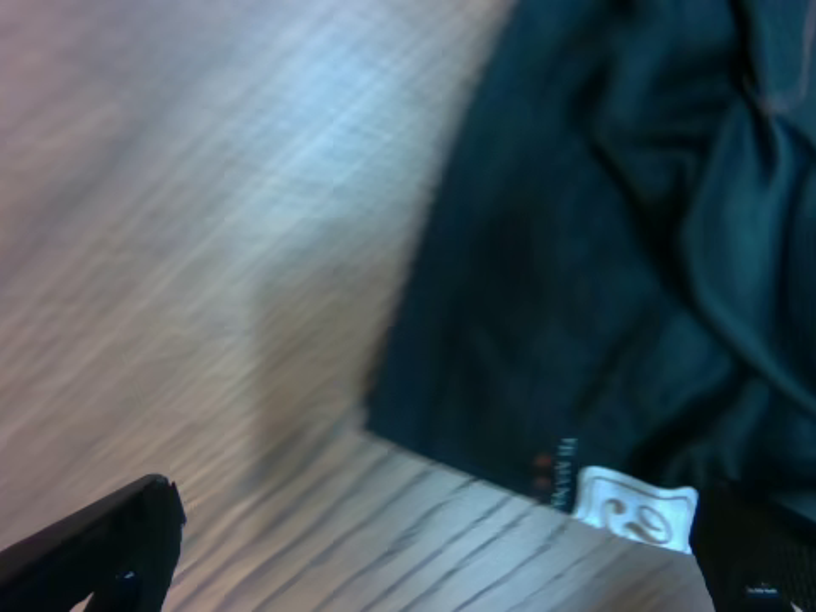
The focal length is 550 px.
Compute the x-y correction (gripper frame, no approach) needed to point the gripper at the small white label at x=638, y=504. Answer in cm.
6 cm right / 5 cm down.

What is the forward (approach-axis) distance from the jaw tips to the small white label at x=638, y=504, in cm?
5 cm.

